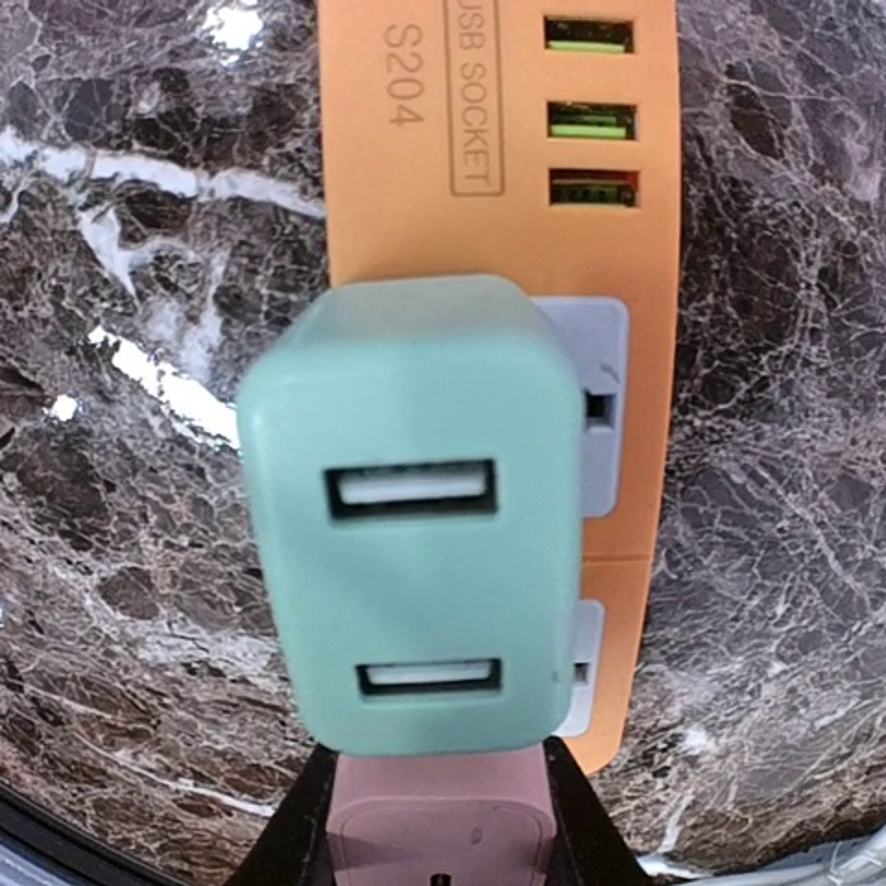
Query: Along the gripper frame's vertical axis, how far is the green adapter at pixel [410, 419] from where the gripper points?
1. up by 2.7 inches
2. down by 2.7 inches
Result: 1
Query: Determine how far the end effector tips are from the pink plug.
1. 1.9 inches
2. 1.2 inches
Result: 2
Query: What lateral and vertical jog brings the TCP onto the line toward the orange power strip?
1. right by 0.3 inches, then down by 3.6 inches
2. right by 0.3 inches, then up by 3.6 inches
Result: 2
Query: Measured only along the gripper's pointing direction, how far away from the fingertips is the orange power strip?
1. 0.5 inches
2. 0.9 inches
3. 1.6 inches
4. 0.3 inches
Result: 2
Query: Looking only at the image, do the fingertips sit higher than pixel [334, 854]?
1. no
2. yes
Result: 2
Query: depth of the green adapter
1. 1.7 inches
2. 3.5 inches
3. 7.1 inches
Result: 1
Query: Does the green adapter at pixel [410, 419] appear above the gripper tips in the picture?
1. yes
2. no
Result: 1
